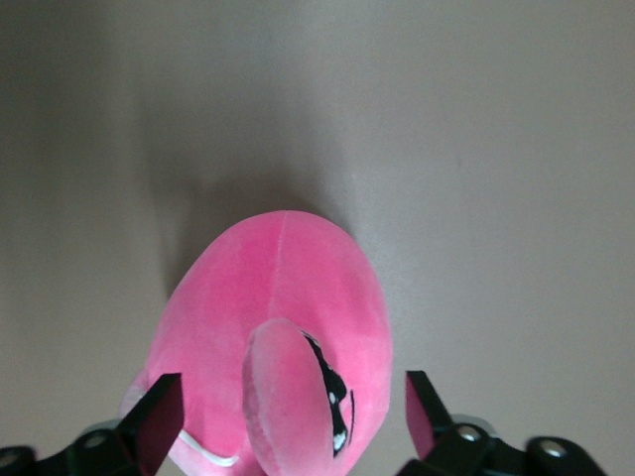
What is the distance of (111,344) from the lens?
0.318m

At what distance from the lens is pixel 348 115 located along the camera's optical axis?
0.306 meters

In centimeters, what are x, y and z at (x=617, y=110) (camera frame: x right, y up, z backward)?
(24.3, 10.5, -31.0)

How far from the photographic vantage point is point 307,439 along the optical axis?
5.20 inches

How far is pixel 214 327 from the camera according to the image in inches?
7.39

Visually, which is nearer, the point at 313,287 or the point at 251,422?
the point at 251,422

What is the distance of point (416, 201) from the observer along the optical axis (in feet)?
1.027

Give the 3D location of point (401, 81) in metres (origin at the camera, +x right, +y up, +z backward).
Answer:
(0.065, 0.126, -0.305)

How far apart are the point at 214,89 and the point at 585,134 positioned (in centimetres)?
30.3

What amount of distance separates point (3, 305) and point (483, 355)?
402mm

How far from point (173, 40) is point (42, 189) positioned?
15.9cm

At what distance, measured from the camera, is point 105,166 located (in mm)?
306

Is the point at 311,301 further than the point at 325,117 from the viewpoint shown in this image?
No

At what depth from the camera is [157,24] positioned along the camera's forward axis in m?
0.298

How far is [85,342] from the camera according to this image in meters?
0.317

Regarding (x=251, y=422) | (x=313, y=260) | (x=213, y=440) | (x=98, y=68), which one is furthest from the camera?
(x=98, y=68)

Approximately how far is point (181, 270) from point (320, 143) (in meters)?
0.154

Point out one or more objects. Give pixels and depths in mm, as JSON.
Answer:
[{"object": "toy", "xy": [268, 308], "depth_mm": 184}]
